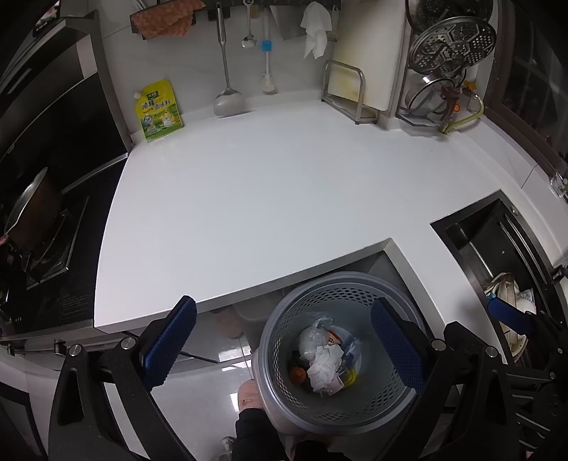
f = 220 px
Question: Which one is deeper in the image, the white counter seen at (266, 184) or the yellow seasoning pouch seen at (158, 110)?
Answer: yellow seasoning pouch

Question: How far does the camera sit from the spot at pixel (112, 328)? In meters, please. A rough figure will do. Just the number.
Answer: 0.23

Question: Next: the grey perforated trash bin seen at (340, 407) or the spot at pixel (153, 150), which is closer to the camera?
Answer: grey perforated trash bin seen at (340, 407)

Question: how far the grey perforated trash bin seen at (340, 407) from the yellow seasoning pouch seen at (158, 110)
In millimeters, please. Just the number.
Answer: 860

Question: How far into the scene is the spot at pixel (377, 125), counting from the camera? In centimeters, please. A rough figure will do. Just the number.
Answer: 55

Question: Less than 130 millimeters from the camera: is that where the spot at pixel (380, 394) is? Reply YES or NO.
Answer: NO

